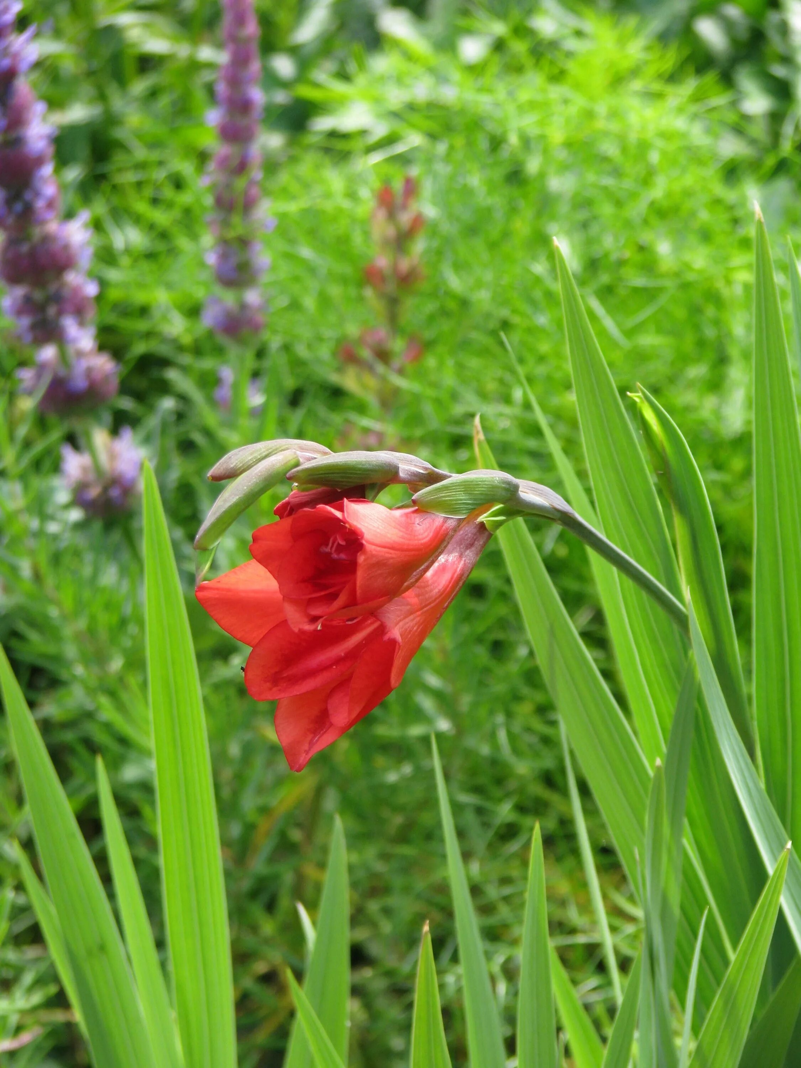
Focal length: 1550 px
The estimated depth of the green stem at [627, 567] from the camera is 39.5 cm.
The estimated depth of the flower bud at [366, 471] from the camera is 34.9 cm.
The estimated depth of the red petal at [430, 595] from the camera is 36.8 cm.
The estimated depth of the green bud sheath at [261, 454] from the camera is 36.0 cm.
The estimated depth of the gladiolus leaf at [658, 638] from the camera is 48.5 cm.
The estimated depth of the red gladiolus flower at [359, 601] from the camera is 34.8 cm.
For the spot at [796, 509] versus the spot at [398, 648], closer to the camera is the spot at [398, 648].
